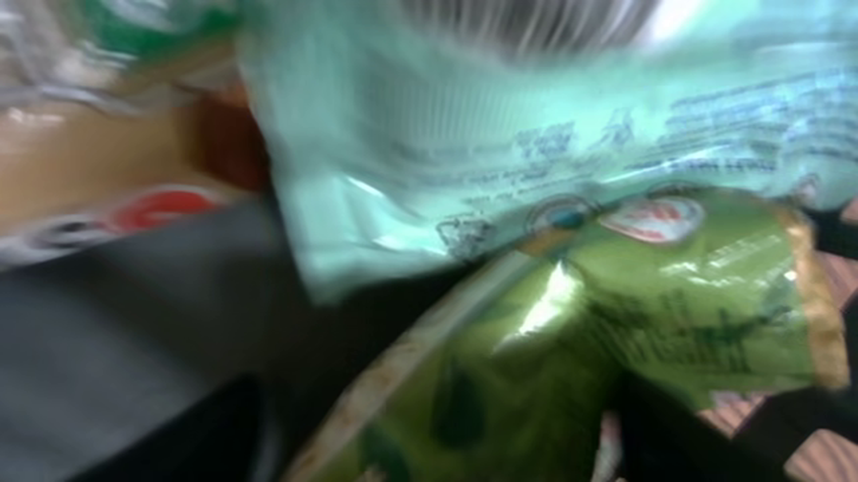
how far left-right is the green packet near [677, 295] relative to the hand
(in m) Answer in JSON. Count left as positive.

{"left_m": -0.042}

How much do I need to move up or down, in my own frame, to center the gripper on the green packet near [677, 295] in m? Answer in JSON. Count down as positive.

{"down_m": -0.032}

